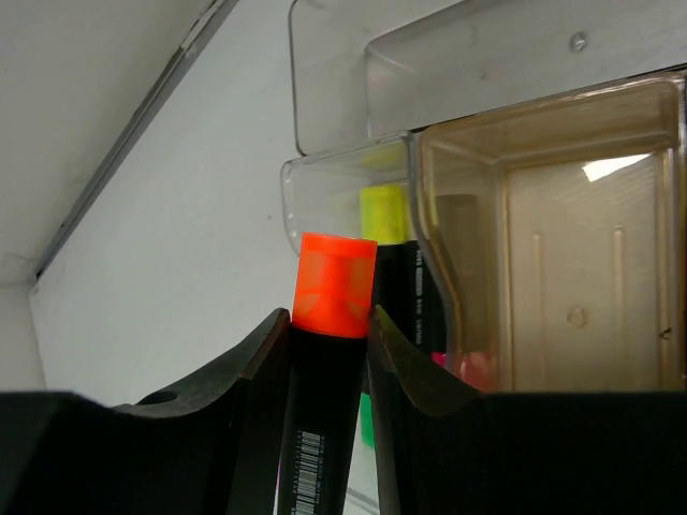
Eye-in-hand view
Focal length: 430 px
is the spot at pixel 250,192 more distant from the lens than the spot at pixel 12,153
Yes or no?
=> no
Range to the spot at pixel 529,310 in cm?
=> 19.8 cm
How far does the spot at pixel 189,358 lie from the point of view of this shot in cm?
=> 40.6 cm
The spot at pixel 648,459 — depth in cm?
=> 3.0 cm
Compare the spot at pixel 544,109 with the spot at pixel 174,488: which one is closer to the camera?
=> the spot at pixel 174,488
